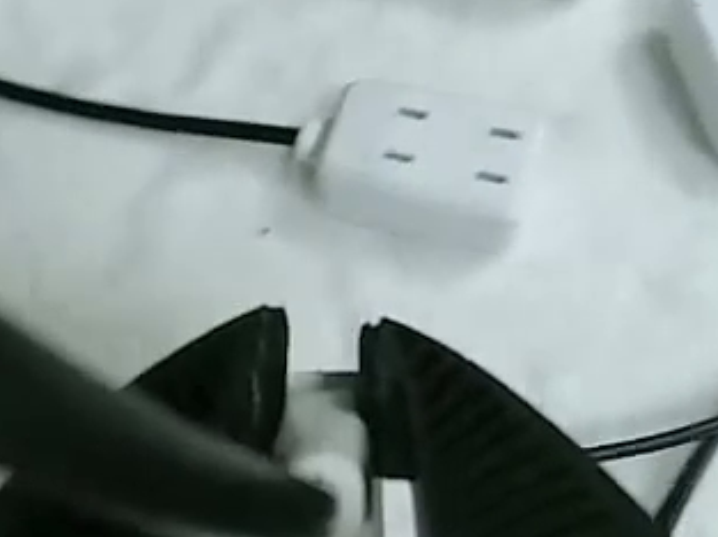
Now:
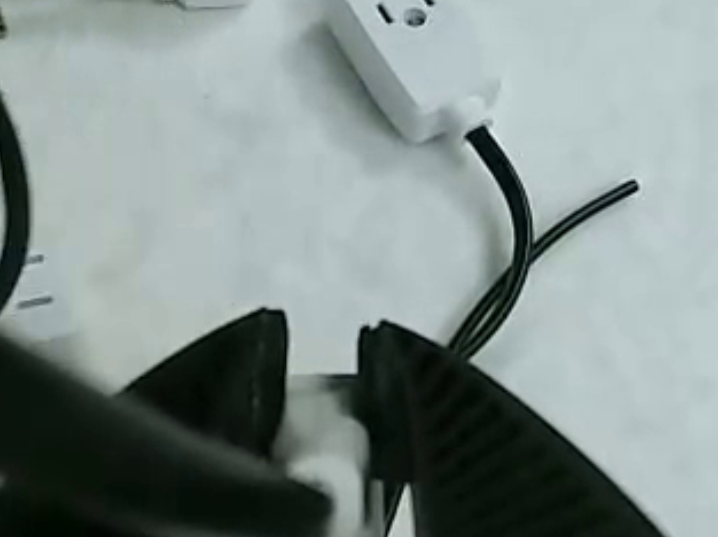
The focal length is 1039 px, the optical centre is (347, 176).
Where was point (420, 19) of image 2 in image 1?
out of view
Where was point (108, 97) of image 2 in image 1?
[432, 65]
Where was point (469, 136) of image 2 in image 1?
out of view
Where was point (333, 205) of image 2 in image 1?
[640, 218]
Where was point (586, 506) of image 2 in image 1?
on the gripper
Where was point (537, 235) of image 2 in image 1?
out of view
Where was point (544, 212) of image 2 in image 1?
out of view
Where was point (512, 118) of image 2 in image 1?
out of view
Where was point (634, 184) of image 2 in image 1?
out of view
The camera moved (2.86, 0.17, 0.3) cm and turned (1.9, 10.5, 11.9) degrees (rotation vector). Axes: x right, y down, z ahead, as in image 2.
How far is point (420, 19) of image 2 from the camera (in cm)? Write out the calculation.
Same point in image 1: out of view, so can't triangulate
Depth ≈ 26.1 cm
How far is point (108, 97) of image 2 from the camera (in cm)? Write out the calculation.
Same point in image 1: (432, 65)
Lens distortion: small
Without the rotation = (432, 65) rotated by (-1.9, -10.5, -11.9) degrees = (221, 104)
Parallax in x = 221 − 108 = 113 px
Pixels from centre = 221 − 347 = -126 px
Depth = (focal length × move right − pixels from centre × move ahead) ÷ parallax = (1039 × 2.86 − (-126) × 0.3) ÷ 113 = (2971.54 − (-37.8)) ÷ 113 = 3009.34 ÷ 113 = 26.6 cm
